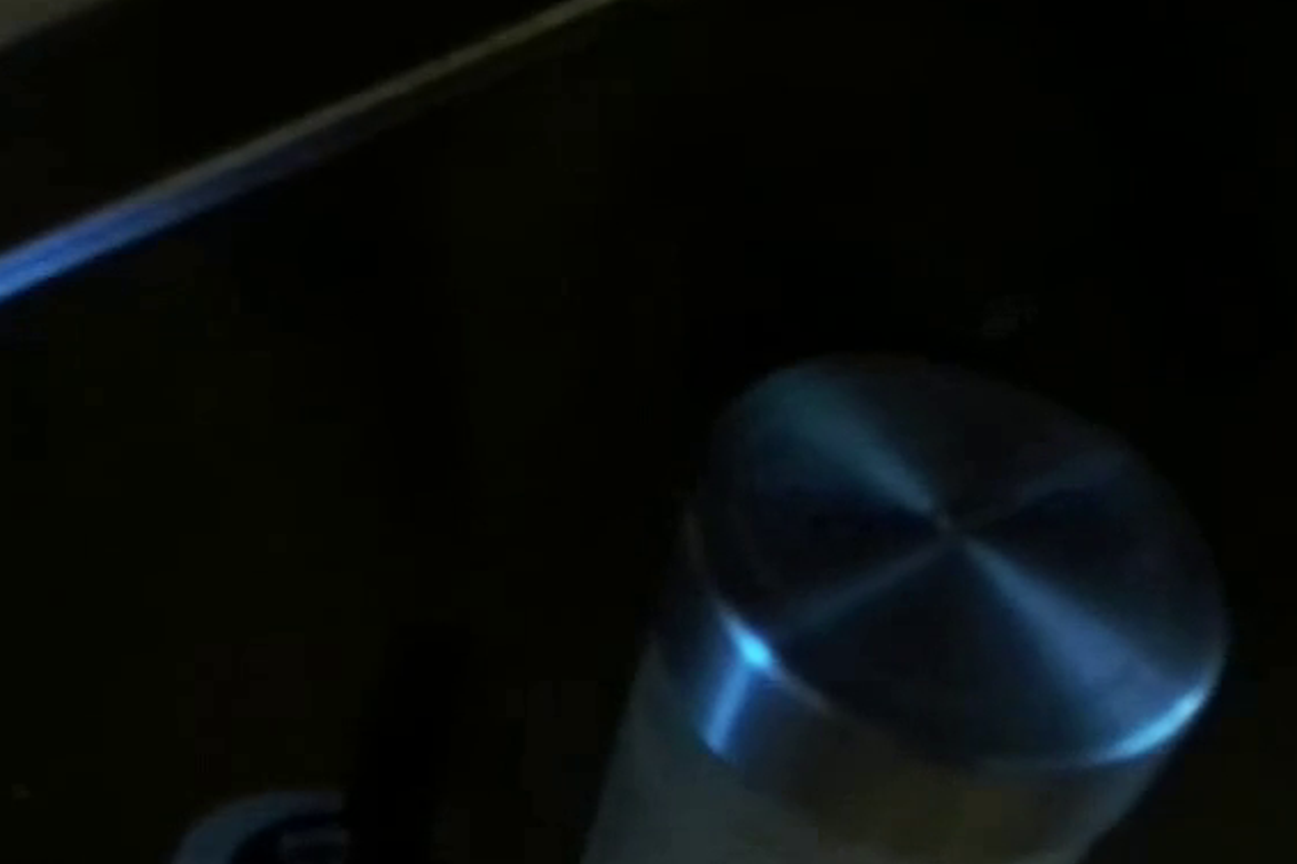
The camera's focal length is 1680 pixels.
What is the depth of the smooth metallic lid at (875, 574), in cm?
13.6
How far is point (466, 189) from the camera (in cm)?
13.3
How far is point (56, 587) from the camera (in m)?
0.162
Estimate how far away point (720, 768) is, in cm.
13.3
